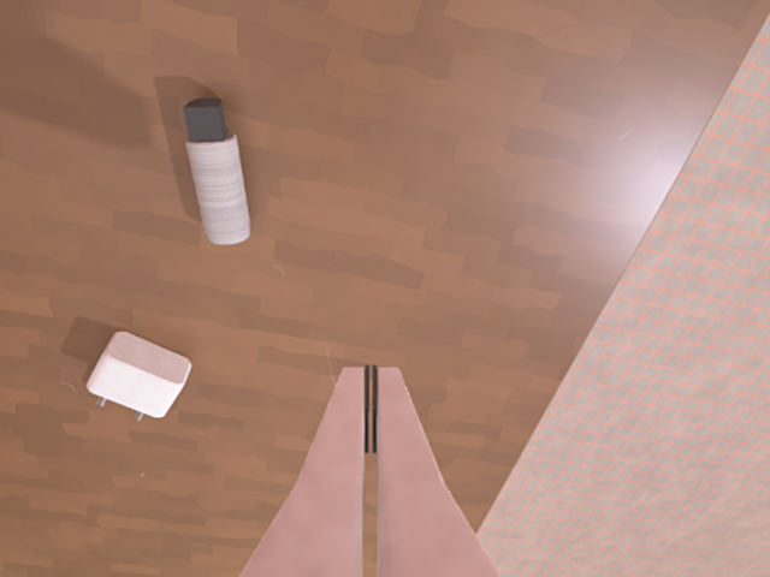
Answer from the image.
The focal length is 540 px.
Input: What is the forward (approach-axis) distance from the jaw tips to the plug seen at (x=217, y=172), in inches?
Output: 3.1 inches forward.
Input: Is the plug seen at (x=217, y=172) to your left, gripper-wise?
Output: yes
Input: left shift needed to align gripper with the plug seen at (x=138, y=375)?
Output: yes
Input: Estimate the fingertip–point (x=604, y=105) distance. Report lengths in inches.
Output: Close to 5.8 inches.
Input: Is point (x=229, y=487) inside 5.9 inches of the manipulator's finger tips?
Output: no
